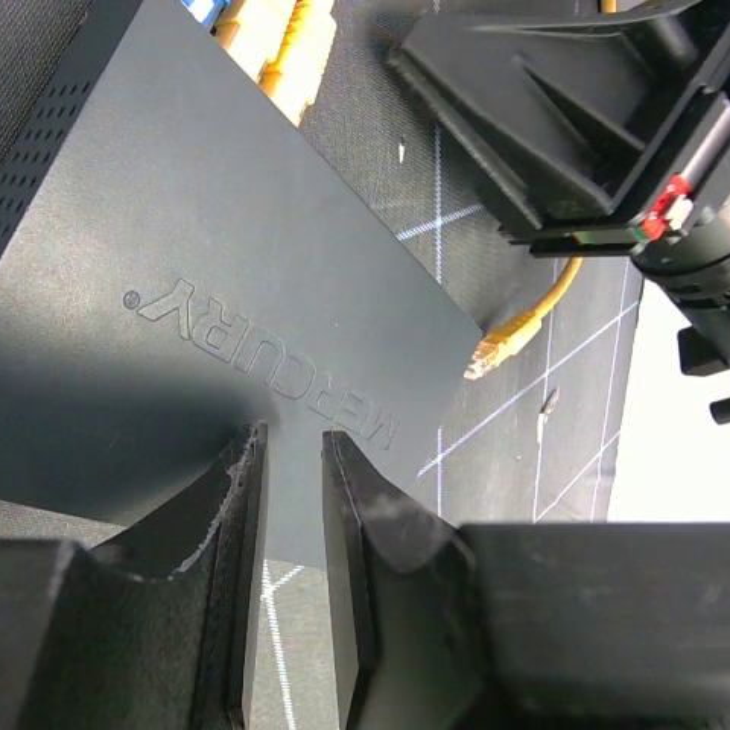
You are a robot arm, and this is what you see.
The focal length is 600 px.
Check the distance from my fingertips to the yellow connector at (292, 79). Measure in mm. 87 mm
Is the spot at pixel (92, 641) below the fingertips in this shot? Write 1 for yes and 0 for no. 1
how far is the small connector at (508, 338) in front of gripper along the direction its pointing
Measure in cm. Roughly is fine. 10 cm
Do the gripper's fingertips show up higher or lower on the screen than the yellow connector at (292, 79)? lower
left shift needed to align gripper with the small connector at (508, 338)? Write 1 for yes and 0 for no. 0
